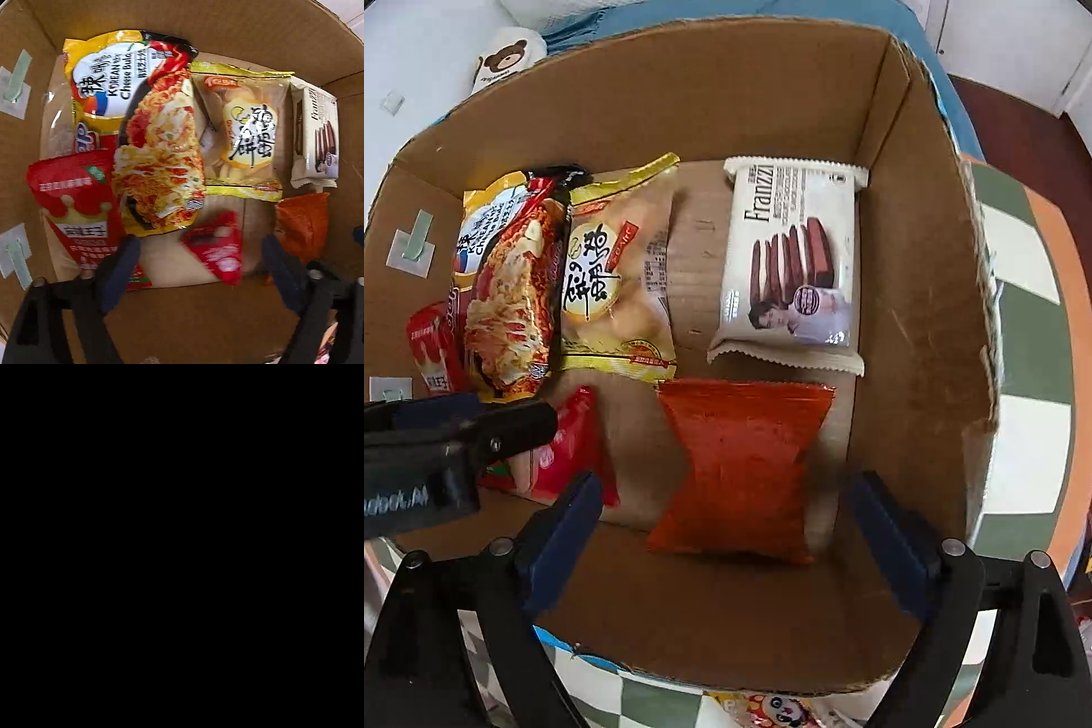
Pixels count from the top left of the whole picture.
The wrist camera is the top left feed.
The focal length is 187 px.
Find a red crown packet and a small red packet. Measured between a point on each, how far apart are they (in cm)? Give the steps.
Red crown packet: at (77, 197), depth ≈ 8.8 cm
Small red packet: at (217, 246), depth ≈ 15.4 cm
Gap across the image ≈ 9.5 cm
Depth gap = 15.4 − 8.8 = 6.6 cm
Total distance = √(gap across the image² + depth gap²) = √(9.5² + 6.6²) = 11.6 cm
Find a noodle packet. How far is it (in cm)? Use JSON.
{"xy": [153, 149], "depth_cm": 11.3}
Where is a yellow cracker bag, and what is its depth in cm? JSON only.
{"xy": [244, 137], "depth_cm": 12.7}
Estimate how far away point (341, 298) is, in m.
0.069
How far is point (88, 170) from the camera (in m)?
0.085
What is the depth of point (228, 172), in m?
0.149
